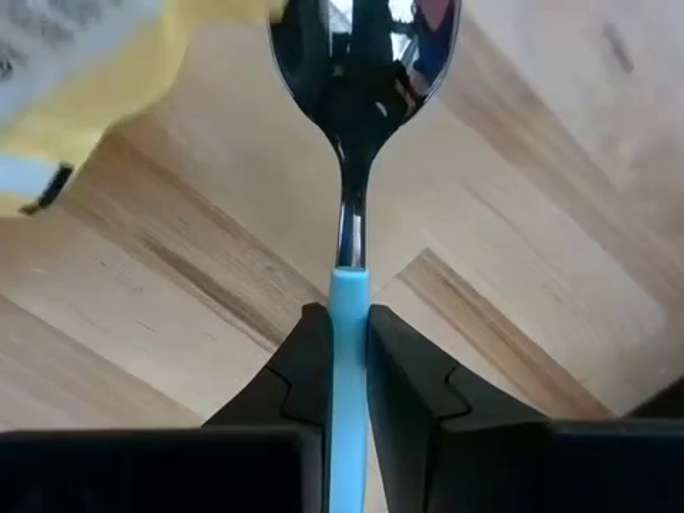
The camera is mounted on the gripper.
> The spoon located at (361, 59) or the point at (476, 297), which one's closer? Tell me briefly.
The spoon located at (361, 59) is the nearer one.
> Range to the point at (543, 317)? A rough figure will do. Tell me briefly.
14 centimetres, roughly.
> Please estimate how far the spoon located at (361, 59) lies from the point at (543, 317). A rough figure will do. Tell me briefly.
About 9 centimetres, straight-line.
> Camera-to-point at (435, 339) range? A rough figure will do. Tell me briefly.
Roughly 14 centimetres.
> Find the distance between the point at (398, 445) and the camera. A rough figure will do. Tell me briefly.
Its depth is about 8 centimetres.
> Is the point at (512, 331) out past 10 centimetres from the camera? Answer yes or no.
yes
